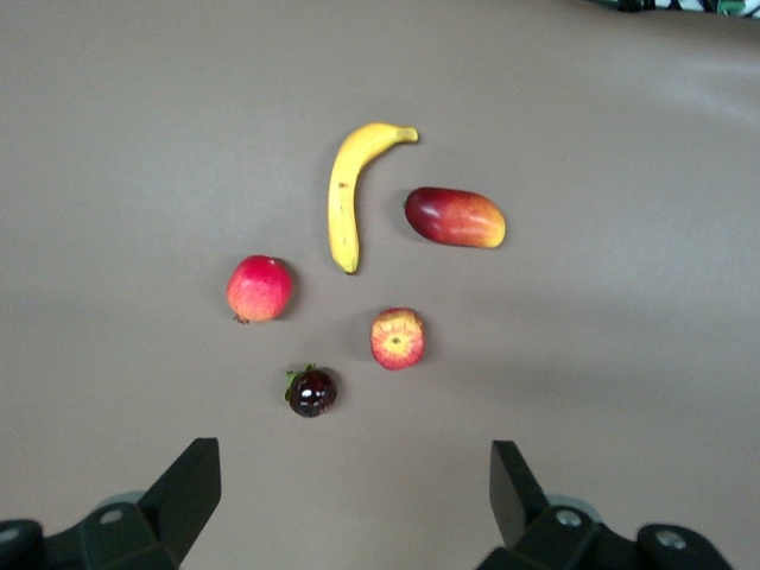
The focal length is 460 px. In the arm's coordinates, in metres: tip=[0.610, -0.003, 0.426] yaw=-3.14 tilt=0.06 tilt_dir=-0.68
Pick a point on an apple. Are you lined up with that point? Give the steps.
Apple: at (397, 339)
Where the gripper would land: (389, 326)
Offset right in the image ≈ 0.009 m
Offset up in the image ≈ -0.014 m
Image right, in the arm's axes = (cos(yaw), sin(yaw)) = (cos(-3.14), sin(-3.14)) = (-1.000, -0.002)
Image up, in the arm's axes = (-sin(yaw), cos(yaw)) = (0.002, -1.000)
Move = offset right × image right + offset up × image up = 0.009 × (-1.000, -0.002) + (-0.014) × (0.002, -1.000) = (-0.009, 0.014) m
Target = tip + move = (0.610, -0.003) + (-0.009, 0.014) = (0.601, 0.011) m
Length of the move = √((-0.009)² + 0.014²) = 0.017 m
Lined up (within 0.02 m)? 0.017 < 0.02, so yes
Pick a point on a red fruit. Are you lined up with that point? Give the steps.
Red fruit: at (259, 285)
Where the gripper would land: (389, 326)
Offset right in the image ≈ -0.149 m
Offset up in the image ≈ 0.050 m
Image right, in the arm's axes = (cos(yaw), sin(yaw)) = (cos(-3.14), sin(-3.14)) = (-1.000, -0.002)
Image up, in the arm's axes = (-sin(yaw), cos(yaw)) = (0.002, -1.000)
Move = offset right × image right + offset up × image up = -0.149 × (-1.000, -0.002) + 0.050 × (0.002, -1.000) = (0.149, -0.050) m
Target = tip + move = (0.610, -0.003) + (0.149, -0.050) = (0.759, -0.053) m
Length of the move = √(0.149² + (-0.050)²) = 0.157 m
Lined up (within 0.02 m)? 0.157 ≥ 0.02, so no
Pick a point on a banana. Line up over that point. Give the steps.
Banana: at (371, 139)
Where the gripper would land: (389, 326)
Offset right in the image ≈ -0.019 m
Offset up in the image ≈ 0.220 m
Image right, in the arm's axes = (cos(yaw), sin(yaw)) = (cos(-3.14), sin(-3.14)) = (-1.000, -0.002)
Image up, in the arm's axes = (-sin(yaw), cos(yaw)) = (0.002, -1.000)
Move = offset right × image right + offset up × image up = -0.019 × (-1.000, -0.002) + 0.220 × (0.002, -1.000) = (0.019, -0.220) m
Target = tip + move = (0.610, -0.003) + (0.019, -0.220) = (0.629, -0.223) m
Length of the move = √(0.019² + (-0.220)²) = 0.221 m
Already lined up (within 0.02 m)? 0.221 ≥ 0.02, so no
